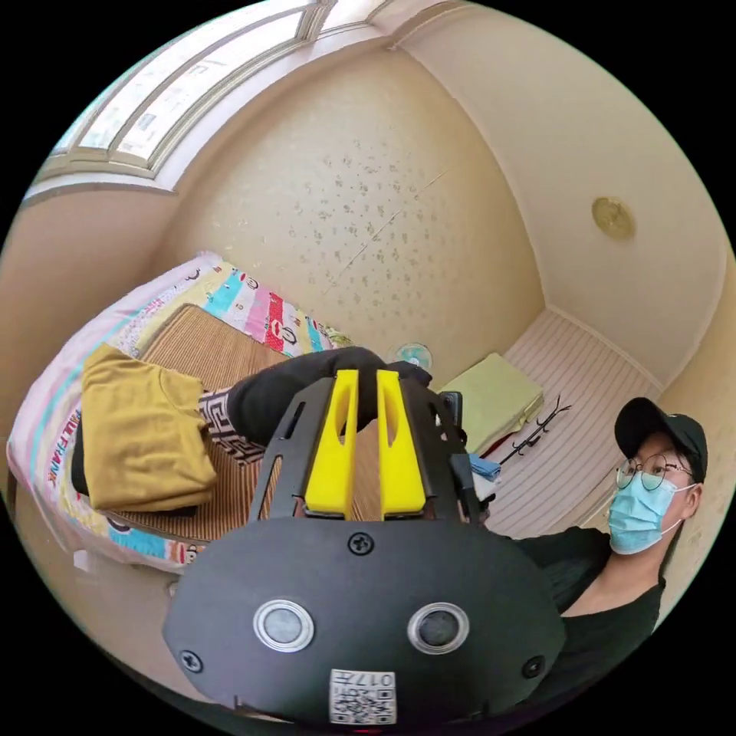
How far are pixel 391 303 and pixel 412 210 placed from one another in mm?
992

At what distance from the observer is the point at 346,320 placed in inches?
84.16

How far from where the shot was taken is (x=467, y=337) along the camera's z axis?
2.814 meters

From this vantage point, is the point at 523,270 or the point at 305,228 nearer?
the point at 305,228

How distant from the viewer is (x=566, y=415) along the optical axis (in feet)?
7.647

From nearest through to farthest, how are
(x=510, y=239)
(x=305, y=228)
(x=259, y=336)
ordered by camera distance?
(x=259, y=336), (x=305, y=228), (x=510, y=239)

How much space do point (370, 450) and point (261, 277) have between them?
65.85 inches

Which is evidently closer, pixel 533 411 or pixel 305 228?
pixel 305 228

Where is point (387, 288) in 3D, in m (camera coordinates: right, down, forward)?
(0.156, -0.897, 2.103)

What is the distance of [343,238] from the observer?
1.709 meters

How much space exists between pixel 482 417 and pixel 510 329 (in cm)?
150.5

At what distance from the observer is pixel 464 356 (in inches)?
118.48

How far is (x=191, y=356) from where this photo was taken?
626 millimetres

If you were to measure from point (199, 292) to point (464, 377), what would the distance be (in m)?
3.322

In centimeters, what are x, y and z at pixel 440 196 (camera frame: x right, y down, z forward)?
(69.3, -182.6, 168.8)

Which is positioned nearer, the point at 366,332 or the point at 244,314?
the point at 244,314

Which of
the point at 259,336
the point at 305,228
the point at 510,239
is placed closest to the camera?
the point at 259,336

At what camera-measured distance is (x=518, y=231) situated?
2.090m

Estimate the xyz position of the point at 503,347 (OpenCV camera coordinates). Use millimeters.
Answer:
(2156, -476, 3171)

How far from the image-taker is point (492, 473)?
1.012 metres

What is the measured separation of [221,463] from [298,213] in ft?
6.254

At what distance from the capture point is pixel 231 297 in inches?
45.18

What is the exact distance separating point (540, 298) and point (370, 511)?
13.187ft
